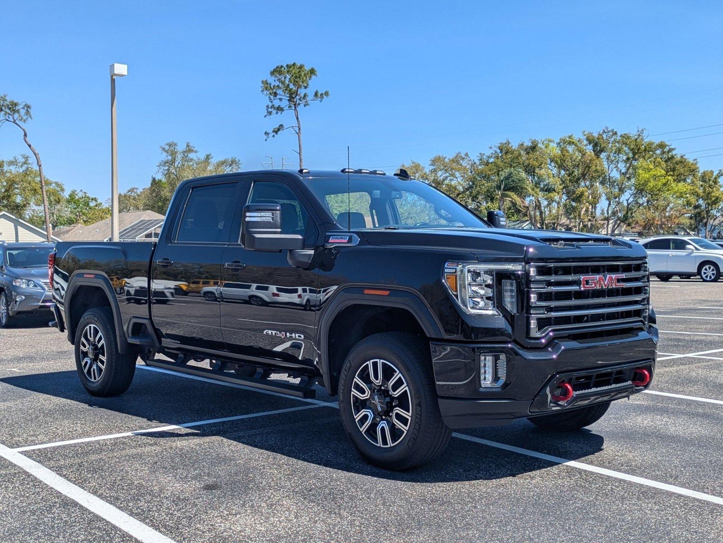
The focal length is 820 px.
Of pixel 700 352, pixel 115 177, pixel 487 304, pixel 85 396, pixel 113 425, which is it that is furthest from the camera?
pixel 115 177

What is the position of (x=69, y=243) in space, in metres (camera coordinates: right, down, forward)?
(-3.01, -0.29, 8.41)

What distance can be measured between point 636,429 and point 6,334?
1138 cm

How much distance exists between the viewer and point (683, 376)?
9070 mm

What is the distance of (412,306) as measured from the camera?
5082 mm

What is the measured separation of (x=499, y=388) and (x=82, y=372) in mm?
4922

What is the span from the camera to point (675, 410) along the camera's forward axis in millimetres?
7281

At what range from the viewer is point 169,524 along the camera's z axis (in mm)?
4320

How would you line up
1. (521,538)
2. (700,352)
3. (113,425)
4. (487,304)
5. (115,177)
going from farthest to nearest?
1. (115,177)
2. (700,352)
3. (113,425)
4. (487,304)
5. (521,538)

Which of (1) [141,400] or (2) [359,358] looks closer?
(2) [359,358]

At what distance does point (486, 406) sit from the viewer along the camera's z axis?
15.9 ft

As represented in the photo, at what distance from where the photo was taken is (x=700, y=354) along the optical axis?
10.7m

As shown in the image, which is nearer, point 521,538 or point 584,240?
point 521,538

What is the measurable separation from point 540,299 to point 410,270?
823 millimetres

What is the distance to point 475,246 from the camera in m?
5.03

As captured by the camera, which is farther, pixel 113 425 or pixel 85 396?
pixel 85 396

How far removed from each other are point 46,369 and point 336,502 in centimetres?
623

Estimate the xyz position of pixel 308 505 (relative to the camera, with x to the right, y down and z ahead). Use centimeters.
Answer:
(-30, 133, 463)

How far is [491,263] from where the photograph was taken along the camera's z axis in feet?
16.1

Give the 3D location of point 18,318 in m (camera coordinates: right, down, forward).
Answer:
(-7.24, 1.00, 17.23)

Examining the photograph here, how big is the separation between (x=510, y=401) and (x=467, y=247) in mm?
969

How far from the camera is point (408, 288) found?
5.12 m

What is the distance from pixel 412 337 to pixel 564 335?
3.14 ft
